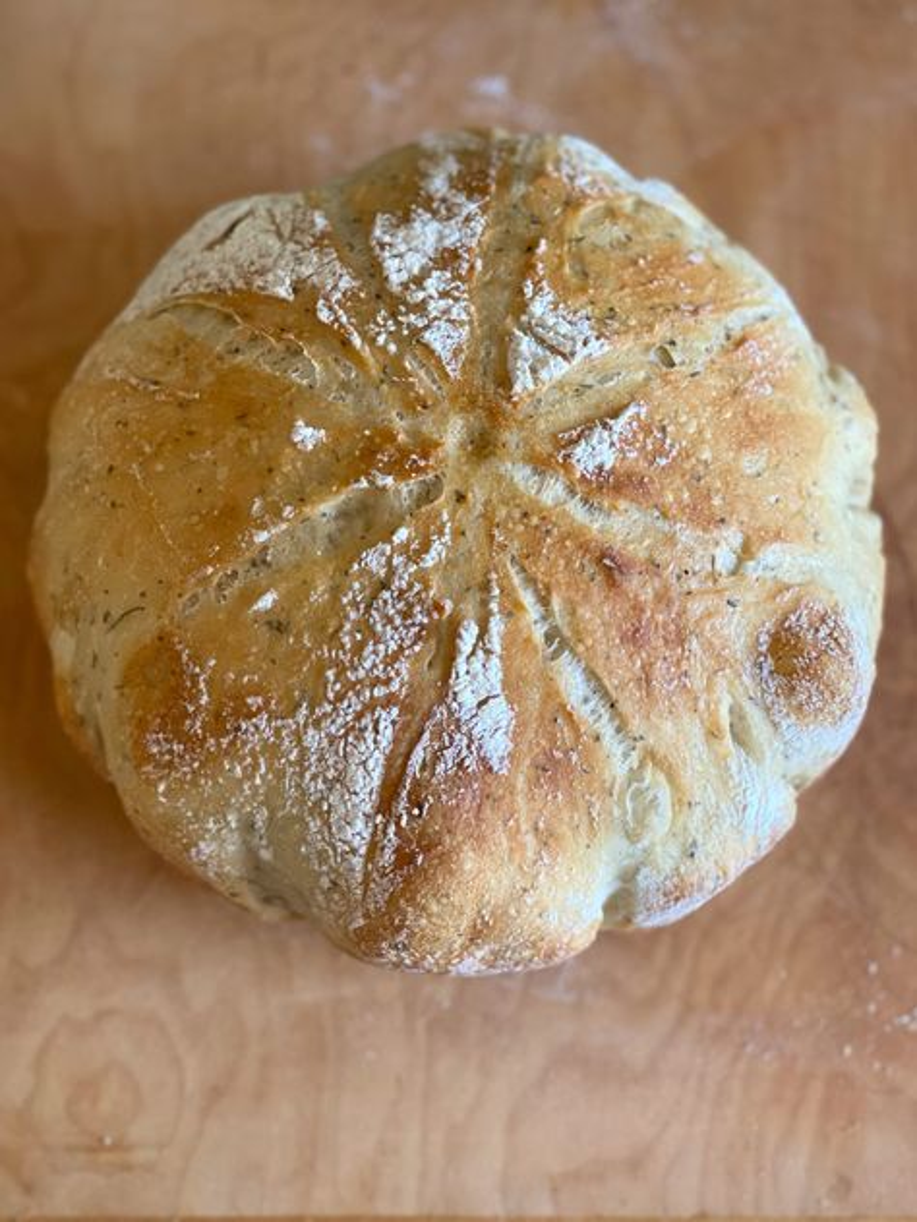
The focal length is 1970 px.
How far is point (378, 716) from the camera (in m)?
0.53
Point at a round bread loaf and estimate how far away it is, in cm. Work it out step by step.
Location: (463, 555)
Edge pixels: (39, 532), (881, 573)
Size in the image = sqrt((881 - 39)^2 + (573 - 532)^2) = 843 px
Actual size: about 23.5 cm
Distance from the camera = focal length * actual size / size in the image = 1970 * 23.5 / 843 = 54.9 cm
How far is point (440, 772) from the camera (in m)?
0.53
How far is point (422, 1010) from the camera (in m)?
0.63
